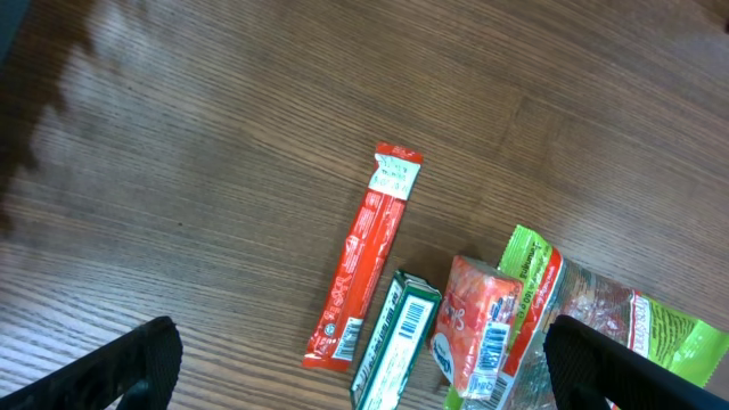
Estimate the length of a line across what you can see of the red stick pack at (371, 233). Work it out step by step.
Physical span ~ 15.4 cm
Edge pixels: (325, 367), (402, 146)
Apparent span = sqrt((402 - 325)**2 + (367 - 146)**2) = 234 px
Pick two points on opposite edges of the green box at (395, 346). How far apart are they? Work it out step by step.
Physical span ~ 3.2 cm
Edge pixels: (371, 337), (417, 355)
Apparent span = sqrt((417 - 371)**2 + (355 - 337)**2) = 49 px
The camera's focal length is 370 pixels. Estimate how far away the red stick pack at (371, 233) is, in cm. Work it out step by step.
Depth = focal length * physical span / apparent span = 370 * 15.4 / 234 = 24.4 cm
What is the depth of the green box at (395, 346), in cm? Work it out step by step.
Depth = focal length * physical span / apparent span = 370 * 3.2 / 49 = 24.2 cm
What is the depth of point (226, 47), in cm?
21.7
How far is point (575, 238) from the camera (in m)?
0.28
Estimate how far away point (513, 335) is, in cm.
25.1
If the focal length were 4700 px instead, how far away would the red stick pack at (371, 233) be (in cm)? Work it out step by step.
Depth = focal length * physical span / apparent span = 4700 * 15.4 / 234 = 309.3 cm
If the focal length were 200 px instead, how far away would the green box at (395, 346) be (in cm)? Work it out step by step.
Depth = focal length * physical span / apparent span = 200 * 3.2 / 49 = 13.1 cm
